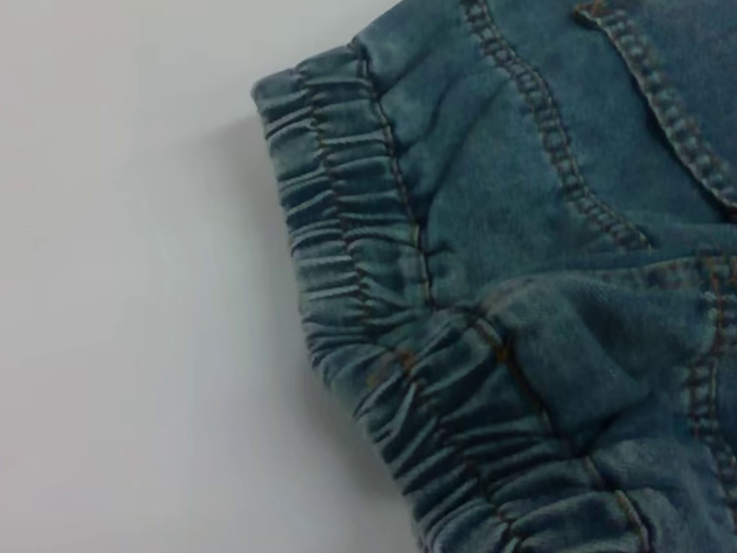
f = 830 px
Camera distance of the spot at pixel (151, 225)? Round it.
=> 0.30 m
Camera distance of the spot at pixel (230, 177)? Round it.
=> 0.31 m
Camera distance of the spot at pixel (585, 449)? Round it.
=> 0.24 m
Camera distance of the spot at pixel (81, 158)? Round it.
=> 0.32 m
